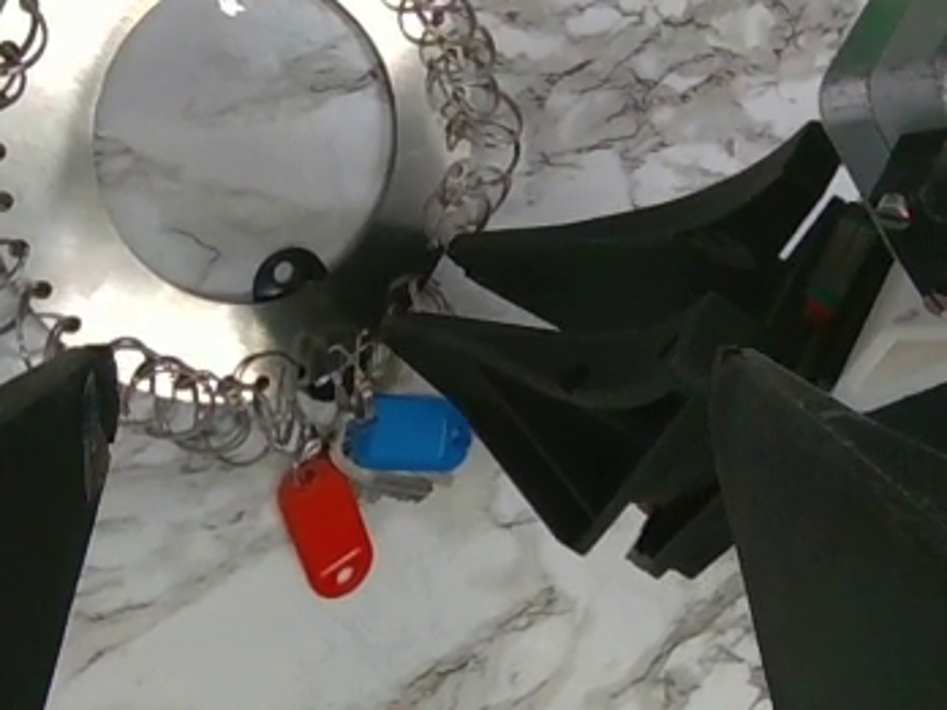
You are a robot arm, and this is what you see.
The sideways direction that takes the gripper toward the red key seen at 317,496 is left.
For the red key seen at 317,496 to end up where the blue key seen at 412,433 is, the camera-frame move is 2.7 cm to the right, 1.6 cm up and 1.3 cm forward.
